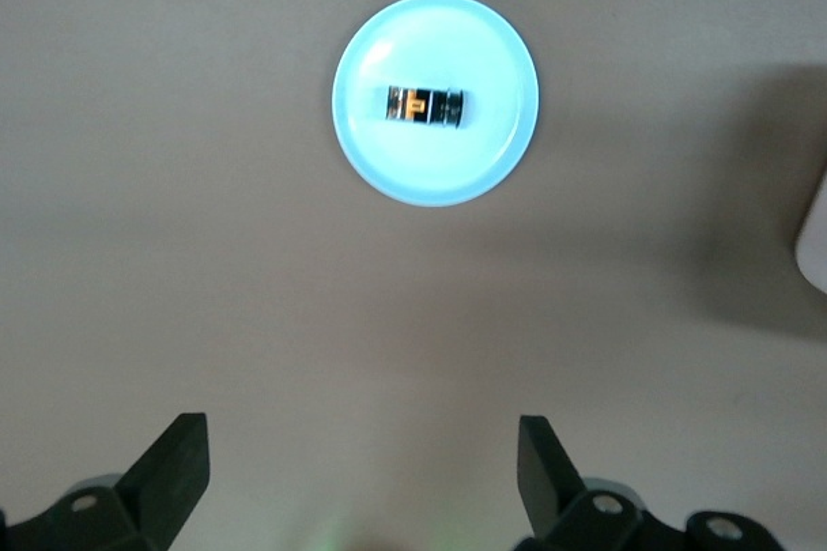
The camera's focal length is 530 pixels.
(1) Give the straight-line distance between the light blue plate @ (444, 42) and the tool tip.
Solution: about 39.1 cm
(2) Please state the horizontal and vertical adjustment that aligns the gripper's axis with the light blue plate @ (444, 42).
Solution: right: 5.2 cm, then up: 21.5 cm
